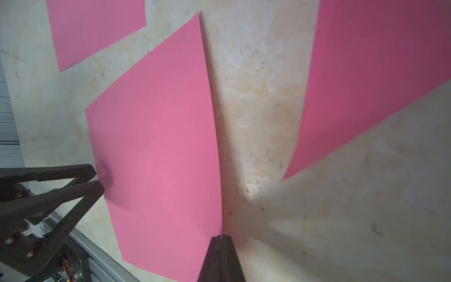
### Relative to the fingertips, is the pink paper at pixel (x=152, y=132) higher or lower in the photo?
Higher.

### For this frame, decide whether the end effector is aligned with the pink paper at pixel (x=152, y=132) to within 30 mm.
Nope.

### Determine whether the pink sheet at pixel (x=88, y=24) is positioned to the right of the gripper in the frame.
Nope.

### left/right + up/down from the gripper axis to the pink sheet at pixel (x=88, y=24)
Left 135 mm, up 122 mm.

